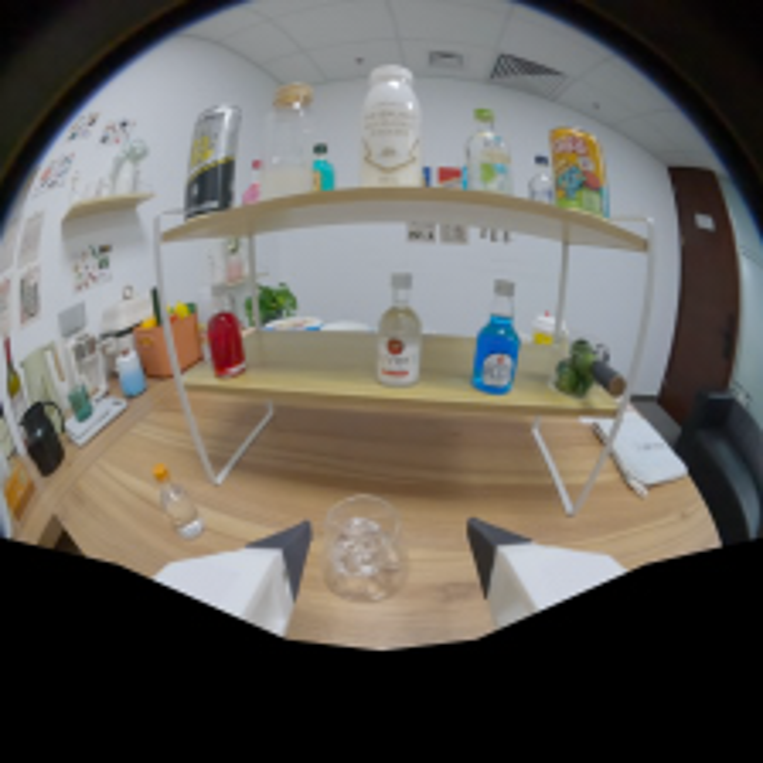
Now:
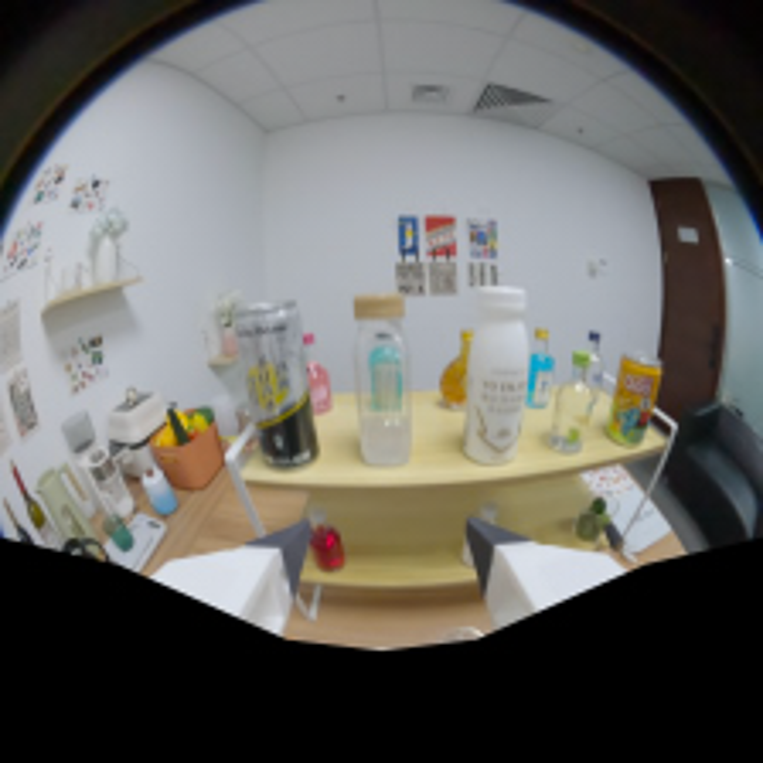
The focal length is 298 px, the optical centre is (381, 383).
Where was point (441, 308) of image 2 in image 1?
[451, 256]
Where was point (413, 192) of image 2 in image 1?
[429, 146]
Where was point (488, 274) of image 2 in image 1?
[500, 230]
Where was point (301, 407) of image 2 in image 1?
[220, 165]
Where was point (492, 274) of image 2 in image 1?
[503, 230]
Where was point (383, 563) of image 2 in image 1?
[284, 376]
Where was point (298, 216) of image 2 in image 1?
hidden
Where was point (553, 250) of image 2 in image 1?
hidden
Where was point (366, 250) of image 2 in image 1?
hidden
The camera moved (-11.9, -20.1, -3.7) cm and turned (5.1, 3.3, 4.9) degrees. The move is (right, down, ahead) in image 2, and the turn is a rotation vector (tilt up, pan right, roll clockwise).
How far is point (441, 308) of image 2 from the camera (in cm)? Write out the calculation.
Same point in image 1: (451, 256)
Lens distortion: too large to triangulate
Depth by eye ≈ 197.3 cm
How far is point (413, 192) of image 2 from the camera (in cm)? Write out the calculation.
Same point in image 1: (429, 146)
Lens distortion: too large to triangulate
Depth by eye ≈ 170.0 cm
